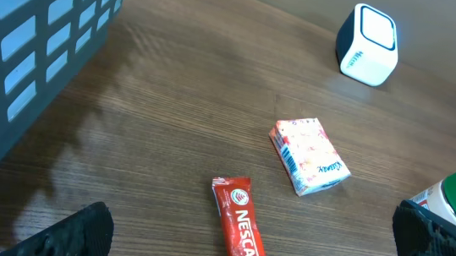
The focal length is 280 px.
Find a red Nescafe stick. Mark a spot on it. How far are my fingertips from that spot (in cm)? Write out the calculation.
Where the fingertips would meet: pixel (251, 216), depth ≈ 9.5 cm
Red Nescafe stick: pixel (240, 236), depth ≈ 19.6 cm
Forward = object depth − fingertip depth = 19.6 − 9.5 = 10.1 cm
Right of the fingertips ≈ -0.9 cm
Down from the fingertips ≈ 5.0 cm
Distance = √(forward² + right² + down²) = √(10.1² + (-0.9)² + 5.0²) = 11.3 cm
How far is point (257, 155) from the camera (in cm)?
27.3
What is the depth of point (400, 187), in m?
0.330
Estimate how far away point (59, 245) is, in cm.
6.9
